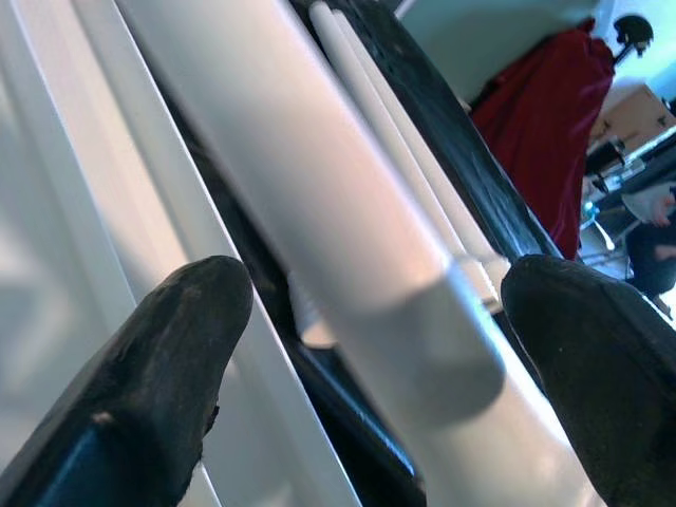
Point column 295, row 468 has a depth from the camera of 160 mm.
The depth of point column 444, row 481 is 98 mm.
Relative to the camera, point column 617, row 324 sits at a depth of 67 mm.
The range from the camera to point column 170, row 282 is 77 mm.
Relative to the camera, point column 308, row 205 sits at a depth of 105 mm.
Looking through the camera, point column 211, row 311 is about 79 mm away.
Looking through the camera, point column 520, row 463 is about 96 mm away.
